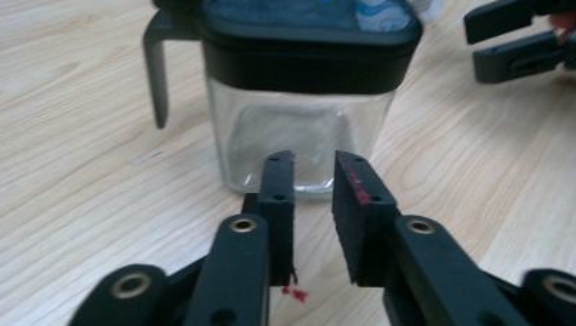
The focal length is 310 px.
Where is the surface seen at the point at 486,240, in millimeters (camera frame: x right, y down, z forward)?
(95, 37, 149)

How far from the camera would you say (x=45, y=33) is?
0.241 m

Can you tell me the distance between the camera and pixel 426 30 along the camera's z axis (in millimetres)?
285

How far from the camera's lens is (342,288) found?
0.130 meters

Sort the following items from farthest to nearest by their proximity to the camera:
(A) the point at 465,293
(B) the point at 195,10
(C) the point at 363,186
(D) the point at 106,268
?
1. (D) the point at 106,268
2. (B) the point at 195,10
3. (C) the point at 363,186
4. (A) the point at 465,293

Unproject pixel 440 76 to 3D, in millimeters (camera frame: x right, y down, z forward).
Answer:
(117, -66, 237)

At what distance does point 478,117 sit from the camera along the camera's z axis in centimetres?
20.8

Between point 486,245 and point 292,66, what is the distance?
0.126 m

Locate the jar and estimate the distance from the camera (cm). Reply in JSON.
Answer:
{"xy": [305, 96], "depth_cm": 11.0}

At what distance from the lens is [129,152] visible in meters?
0.170

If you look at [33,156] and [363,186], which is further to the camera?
[33,156]

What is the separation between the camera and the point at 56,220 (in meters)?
0.141

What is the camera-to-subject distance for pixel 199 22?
0.313ft

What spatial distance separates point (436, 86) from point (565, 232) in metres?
0.120

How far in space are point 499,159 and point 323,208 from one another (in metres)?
0.114

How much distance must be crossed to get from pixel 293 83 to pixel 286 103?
11 millimetres

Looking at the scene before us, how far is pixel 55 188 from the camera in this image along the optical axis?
152mm

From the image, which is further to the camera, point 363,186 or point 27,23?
point 27,23
